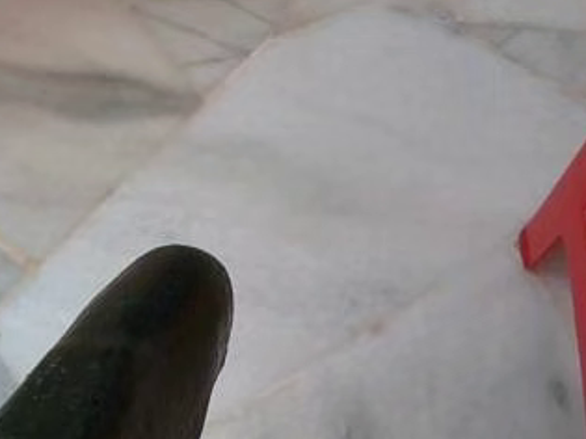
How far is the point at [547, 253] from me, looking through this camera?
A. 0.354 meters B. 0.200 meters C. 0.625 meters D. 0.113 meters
C
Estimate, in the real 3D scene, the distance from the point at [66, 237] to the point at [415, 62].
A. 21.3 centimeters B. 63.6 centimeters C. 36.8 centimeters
C
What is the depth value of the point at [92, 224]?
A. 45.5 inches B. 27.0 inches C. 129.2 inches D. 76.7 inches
B
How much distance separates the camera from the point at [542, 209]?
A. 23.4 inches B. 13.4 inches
A
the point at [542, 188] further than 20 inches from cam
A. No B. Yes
B
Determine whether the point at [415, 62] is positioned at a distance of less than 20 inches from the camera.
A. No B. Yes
A
